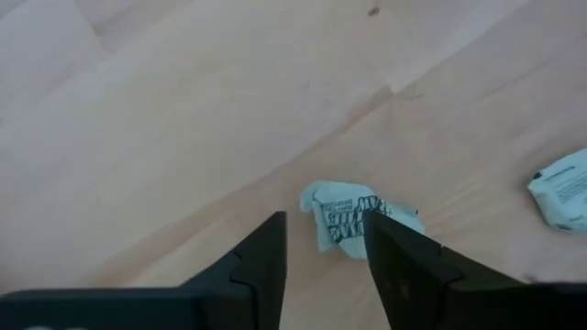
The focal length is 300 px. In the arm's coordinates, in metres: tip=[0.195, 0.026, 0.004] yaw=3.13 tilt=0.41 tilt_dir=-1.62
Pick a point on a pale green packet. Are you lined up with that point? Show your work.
Pale green packet: pixel (339, 201)
Going straight down, the gripper lands at: (320, 216)
Error right in the picture ≈ 0.008 m
Error up in the picture ≈ 0.006 m
Picture right, in the arm's axes = (cos(yaw), sin(yaw)) = (cos(3.13), sin(3.13)) = (-1.000, 0.012)
Picture up, in the arm's axes = (-sin(yaw), cos(yaw)) = (-0.012, -1.000)
Move = error right × picture right + error up × picture up = 0.008 × (-1.000, 0.012) + 0.006 × (-0.012, -1.000) = (-0.008, -0.006) m
New position = tip + move = (0.195, 0.026) + (-0.008, -0.006) = (0.187, 0.020) m
Distance to move = √((-0.008)² + (-0.006)²) = 0.010 m
Lined up (within 0.02 m)? 0.010 < 0.02, so yes
